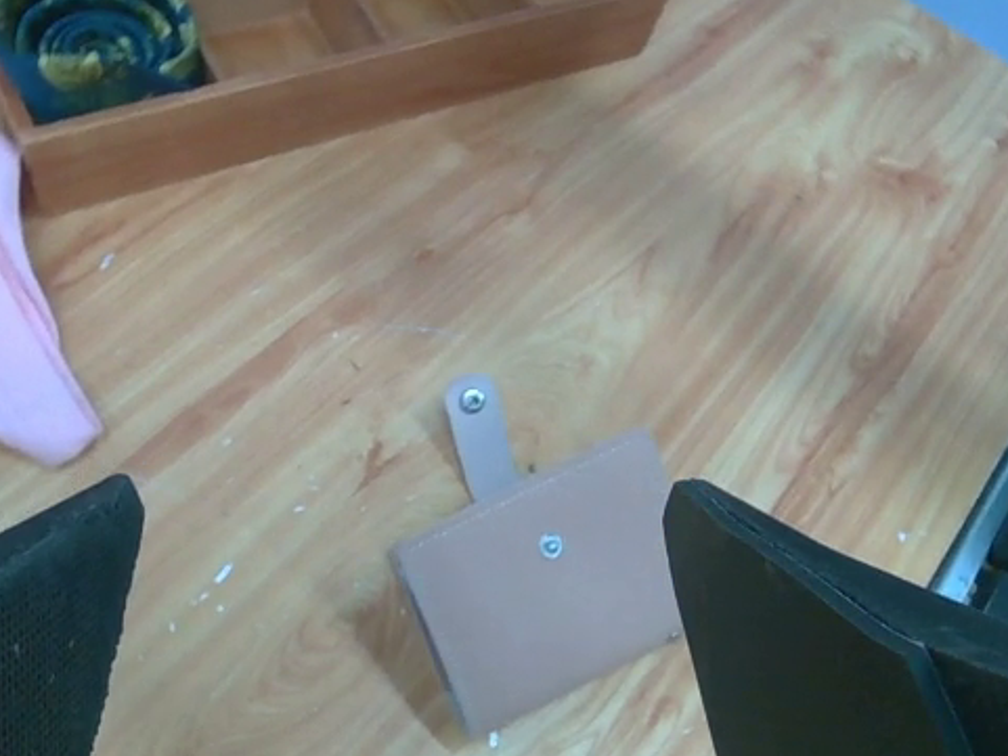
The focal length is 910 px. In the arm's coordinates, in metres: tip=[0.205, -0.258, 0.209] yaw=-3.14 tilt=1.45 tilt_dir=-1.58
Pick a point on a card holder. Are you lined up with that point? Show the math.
Card holder: pixel (535, 576)
Going straight down, the gripper lands at: (325, 741)
Error right in the picture ≈ 0.066 m
Error up in the picture ≈ 0.049 m
Picture right, in the arm's axes = (cos(yaw), sin(yaw)) = (cos(-3.14), sin(-3.14)) = (-1.000, -0.002)
Picture up, in the arm's axes = (-sin(yaw), cos(yaw)) = (0.002, -1.000)
Move = error right × picture right + error up × picture up = 0.066 × (-1.000, -0.002) + 0.049 × (0.002, -1.000) = (-0.066, -0.049) m
Goal = tip + move = (0.205, -0.258) + (-0.066, -0.049) = (0.139, -0.307) m
Distance to move = √((-0.066)² + (-0.049)²) = 0.082 m
Lined up (within 0.02 m)? 0.082 ≥ 0.02, so no
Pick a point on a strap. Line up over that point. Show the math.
Strap: pixel (91, 28)
Going straight down, the gripper lands at: (325, 741)
Error right in the picture ≈ -0.129 m
Error up in the picture ≈ 0.282 m
Picture right, in the arm's axes = (cos(yaw), sin(yaw)) = (cos(-3.14), sin(-3.14)) = (-1.000, -0.002)
Picture up, in the arm's axes = (-sin(yaw), cos(yaw)) = (0.002, -1.000)
Move = error right × picture right + error up × picture up = -0.129 × (-1.000, -0.002) + 0.282 × (0.002, -1.000) = (0.130, -0.282) m
Goal = tip + move = (0.205, -0.258) + (0.130, -0.282) = (0.335, -0.540) m
Distance to move = √(0.130² + (-0.282)²) = 0.311 m
Lined up before moving (within 0.02 m)? 0.311 ≥ 0.02, so no
